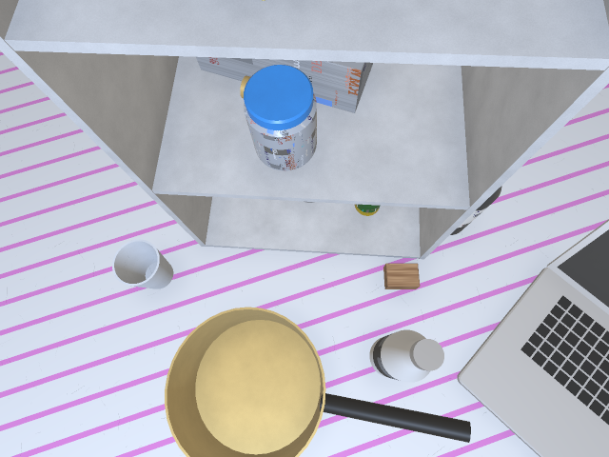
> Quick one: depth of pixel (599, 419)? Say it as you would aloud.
twenty-two inches
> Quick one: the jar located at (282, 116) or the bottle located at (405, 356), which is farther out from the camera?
the bottle
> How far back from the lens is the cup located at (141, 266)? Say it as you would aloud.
twenty-five inches
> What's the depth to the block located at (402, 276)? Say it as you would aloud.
twenty-four inches
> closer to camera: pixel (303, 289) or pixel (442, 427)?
pixel (442, 427)
